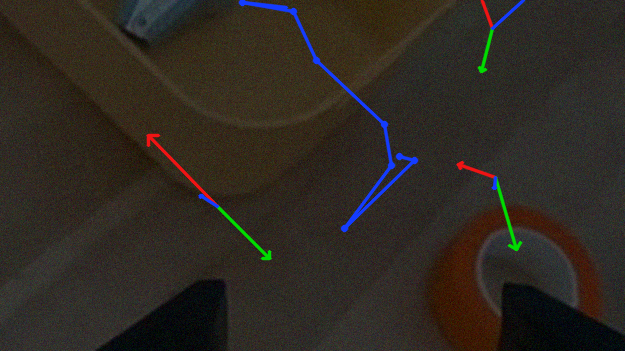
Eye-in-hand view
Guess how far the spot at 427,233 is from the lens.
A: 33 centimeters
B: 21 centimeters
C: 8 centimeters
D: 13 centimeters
A: 33 centimeters
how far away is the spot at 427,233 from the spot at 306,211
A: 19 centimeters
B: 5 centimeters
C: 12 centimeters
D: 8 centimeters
B: 5 centimeters
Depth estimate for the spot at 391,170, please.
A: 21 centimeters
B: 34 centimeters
B: 34 centimeters
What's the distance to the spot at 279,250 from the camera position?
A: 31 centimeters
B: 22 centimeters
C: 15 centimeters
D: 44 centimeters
A: 31 centimeters
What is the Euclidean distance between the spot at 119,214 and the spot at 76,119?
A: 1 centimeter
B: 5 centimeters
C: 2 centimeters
B: 5 centimeters
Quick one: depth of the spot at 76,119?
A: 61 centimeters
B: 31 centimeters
B: 31 centimeters
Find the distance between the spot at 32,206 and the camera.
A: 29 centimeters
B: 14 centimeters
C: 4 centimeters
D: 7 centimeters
A: 29 centimeters
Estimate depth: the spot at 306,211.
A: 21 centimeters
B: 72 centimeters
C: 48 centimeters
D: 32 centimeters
D: 32 centimeters
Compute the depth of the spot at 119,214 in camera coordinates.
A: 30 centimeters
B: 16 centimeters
A: 30 centimeters
